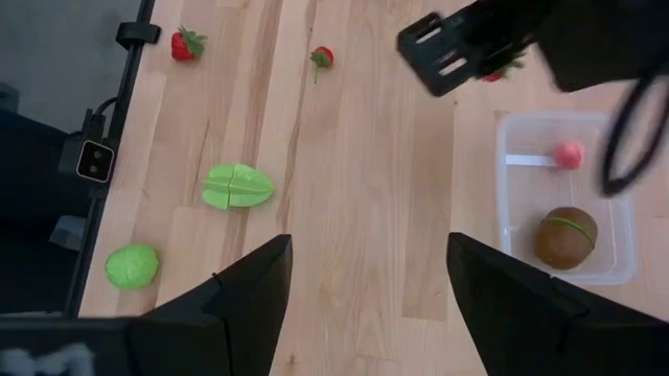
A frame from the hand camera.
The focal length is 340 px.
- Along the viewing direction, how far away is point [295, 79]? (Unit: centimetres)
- 43.3 centimetres
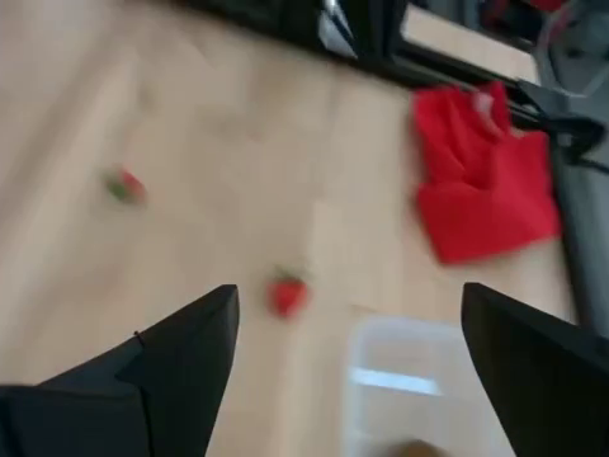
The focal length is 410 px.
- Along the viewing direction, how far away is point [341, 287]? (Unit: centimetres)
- 37.3 centimetres
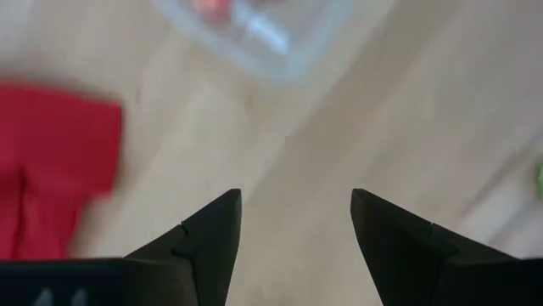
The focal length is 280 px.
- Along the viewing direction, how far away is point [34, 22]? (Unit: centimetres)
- 22.1 centimetres
